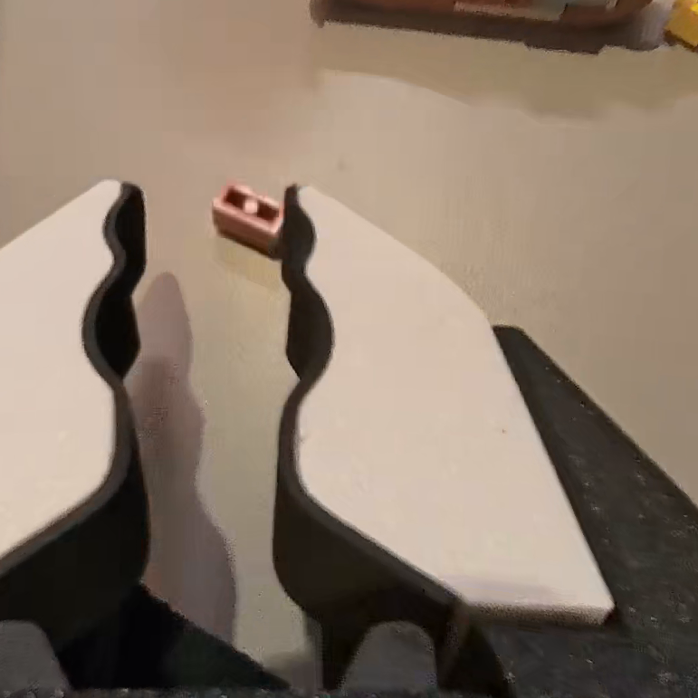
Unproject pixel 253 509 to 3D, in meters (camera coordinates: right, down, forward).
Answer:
(-0.022, 0.033, 0.158)

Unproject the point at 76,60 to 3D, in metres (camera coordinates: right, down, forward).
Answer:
(-0.072, -0.076, 0.175)

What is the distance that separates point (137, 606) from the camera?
15.3cm

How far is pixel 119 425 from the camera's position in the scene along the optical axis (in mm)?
77

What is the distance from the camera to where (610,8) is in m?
0.168

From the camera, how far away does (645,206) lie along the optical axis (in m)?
0.171

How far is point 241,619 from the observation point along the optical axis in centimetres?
15.4

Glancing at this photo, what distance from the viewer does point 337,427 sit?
8.1cm

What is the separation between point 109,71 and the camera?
17.4cm

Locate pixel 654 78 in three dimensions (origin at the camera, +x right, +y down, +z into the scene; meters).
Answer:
(0.067, -0.063, 0.176)

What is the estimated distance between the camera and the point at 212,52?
0.176 meters

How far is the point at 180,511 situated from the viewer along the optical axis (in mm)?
157
